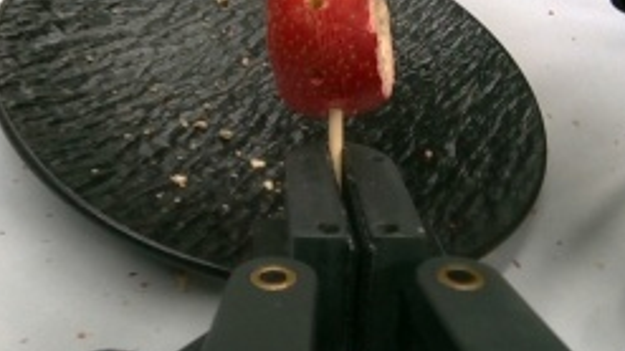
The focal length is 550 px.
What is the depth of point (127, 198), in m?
0.153
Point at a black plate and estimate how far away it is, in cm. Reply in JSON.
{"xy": [130, 87], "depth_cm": 19.6}
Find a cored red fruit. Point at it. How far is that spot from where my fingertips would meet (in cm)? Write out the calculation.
Where the fingertips would meet: at (325, 195), depth ≈ 11.4 cm
Cored red fruit: at (327, 13), depth ≈ 8.9 cm
Forward = object depth − fingertip depth = 8.9 − 11.4 = -2.5 cm
Right of the fingertips ≈ -0.2 cm
Down from the fingertips ≈ -3.1 cm
Straight-line distance = √(forward² + right² + down²) = √((-2.5)² + (-0.2)² + (-3.1)²) = 4.0 cm
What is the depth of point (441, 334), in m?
0.064
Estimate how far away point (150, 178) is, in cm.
16.5
